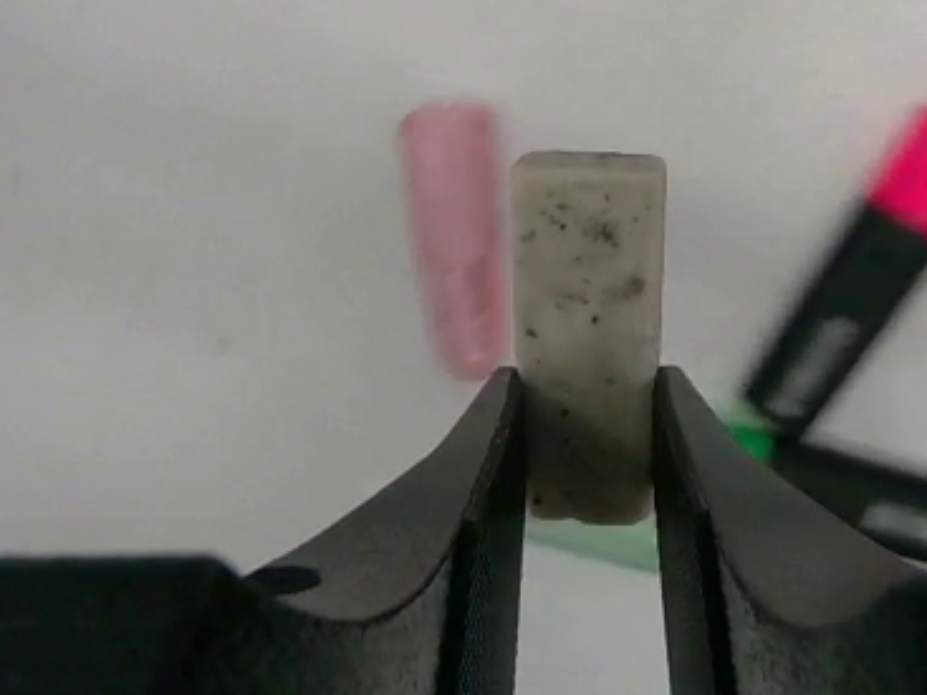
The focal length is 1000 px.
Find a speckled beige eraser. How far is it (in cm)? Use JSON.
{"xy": [589, 211], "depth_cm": 13.0}
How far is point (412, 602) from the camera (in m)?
0.070
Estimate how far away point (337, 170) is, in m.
0.307
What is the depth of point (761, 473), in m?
0.103
